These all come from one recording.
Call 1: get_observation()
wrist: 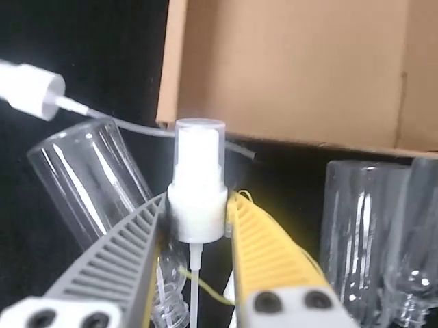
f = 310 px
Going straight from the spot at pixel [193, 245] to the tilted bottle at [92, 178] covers 2 inches.
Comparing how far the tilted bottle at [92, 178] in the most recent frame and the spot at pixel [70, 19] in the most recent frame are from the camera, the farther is the spot at pixel [70, 19] in the most recent frame.
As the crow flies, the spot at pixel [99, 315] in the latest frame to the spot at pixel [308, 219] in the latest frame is 6 inches.
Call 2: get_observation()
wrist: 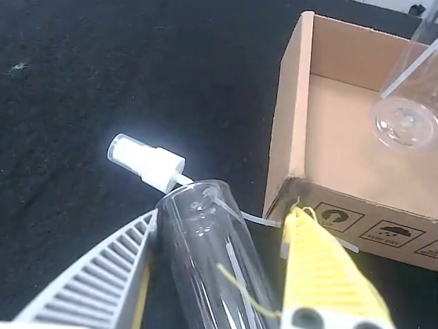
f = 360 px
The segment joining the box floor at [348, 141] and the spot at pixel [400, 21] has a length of 8 inches.
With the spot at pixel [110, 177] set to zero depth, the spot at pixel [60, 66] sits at 2 inches.
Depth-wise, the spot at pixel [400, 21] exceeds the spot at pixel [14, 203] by 7 inches.
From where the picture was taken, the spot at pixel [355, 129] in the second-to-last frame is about 8 inches away.
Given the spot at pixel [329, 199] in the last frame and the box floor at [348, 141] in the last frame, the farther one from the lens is the box floor at [348, 141] in the last frame.
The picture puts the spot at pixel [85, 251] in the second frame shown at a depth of 8 inches.
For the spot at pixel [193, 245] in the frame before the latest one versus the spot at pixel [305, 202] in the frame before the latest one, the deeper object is the spot at pixel [305, 202] in the frame before the latest one.
